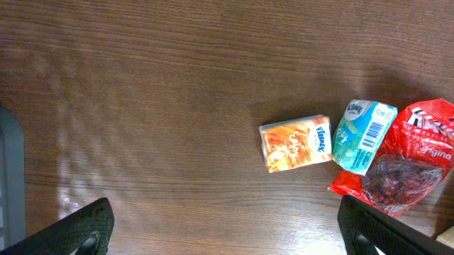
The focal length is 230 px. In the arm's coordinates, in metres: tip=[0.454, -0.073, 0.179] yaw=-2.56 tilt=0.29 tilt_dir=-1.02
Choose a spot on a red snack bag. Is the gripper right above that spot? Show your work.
Red snack bag: pixel (412, 166)
Where the gripper would land: (225, 129)
Gap right in the picture ≈ 0.207 m
Gap up in the picture ≈ -0.032 m
Picture right, in the arm's axes = (cos(yaw), sin(yaw)) = (cos(-2.56), sin(-2.56)) = (-0.836, -0.549)
Picture up, in the arm's axes = (-sin(yaw), cos(yaw)) = (0.549, -0.836)
Move = gap right · picture right + gap up · picture up = 0.207 · (-0.836, -0.549) + (-0.032) · (0.549, -0.836) = (-0.191, -0.087) m
Goal = tip + move = (0.454, -0.073) + (-0.191, -0.087) = (0.263, -0.160) m
Distance to move = √((-0.191)² + (-0.087)²) = 0.210 m
Lined up (within 0.02 m)? 0.210 ≥ 0.02, so no
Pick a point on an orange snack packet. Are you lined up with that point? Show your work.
Orange snack packet: pixel (296, 138)
Where the gripper would land: (225, 129)
Gap right in the picture ≈ 0.079 m
Gap up in the picture ≈ -0.004 m
Picture right, in the arm's axes = (cos(yaw), sin(yaw)) = (cos(-2.56), sin(-2.56)) = (-0.836, -0.549)
Picture up, in the arm's axes = (-sin(yaw), cos(yaw)) = (0.549, -0.836)
Move = gap right · picture right + gap up · picture up = 0.079 · (-0.836, -0.549) + (-0.004) · (0.549, -0.836) = (-0.068, -0.040) m
Goal = tip + move = (0.454, -0.073) + (-0.068, -0.040) = (0.386, -0.113) m
Distance to move = √((-0.068)² + (-0.040)²) = 0.079 m
Lined up (within 0.02 m)? 0.079 ≥ 0.02, so no
